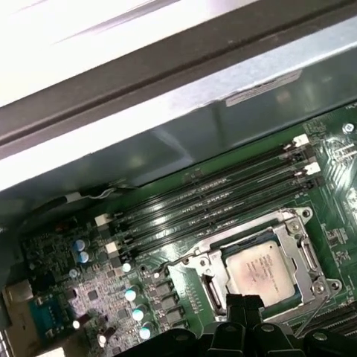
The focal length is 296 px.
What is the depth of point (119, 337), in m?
0.22
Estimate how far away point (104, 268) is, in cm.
21.9
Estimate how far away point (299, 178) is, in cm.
21.1
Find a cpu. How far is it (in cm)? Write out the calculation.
Pixel: (261, 269)
Opposite edges: (247, 249), (270, 305)
Apparent span = √((270 − 247)² + (305 − 249)²) = 61 px
Physical span ≈ 4.3 cm
Depth = focal length × physical span ÷ apparent span = 296 × 4.3 ÷ 61 = 20.9 cm
